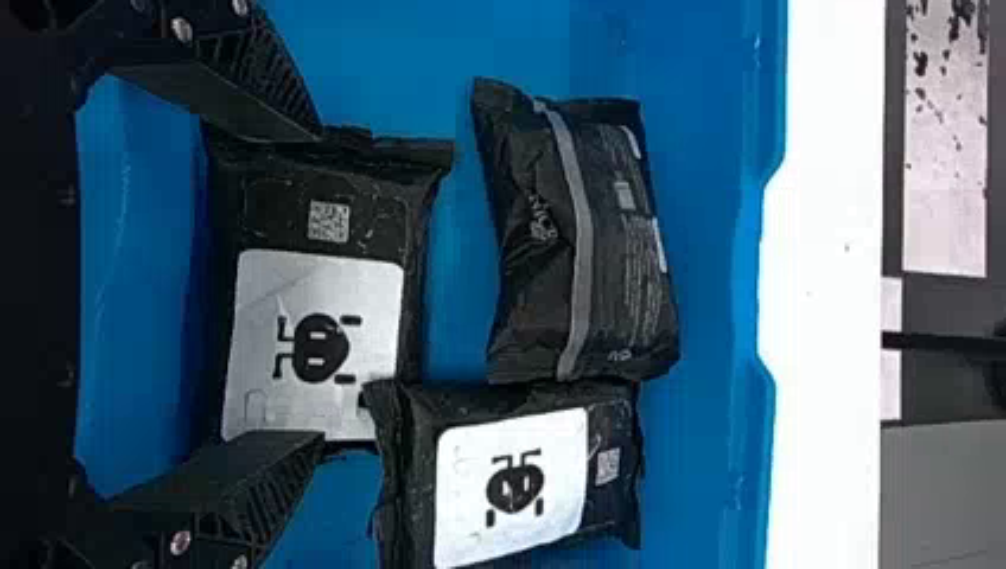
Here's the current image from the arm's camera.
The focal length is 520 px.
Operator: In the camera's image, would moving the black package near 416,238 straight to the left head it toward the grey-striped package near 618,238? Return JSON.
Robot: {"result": "no"}
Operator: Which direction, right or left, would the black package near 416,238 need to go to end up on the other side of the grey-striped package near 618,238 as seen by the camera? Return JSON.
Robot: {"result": "right"}
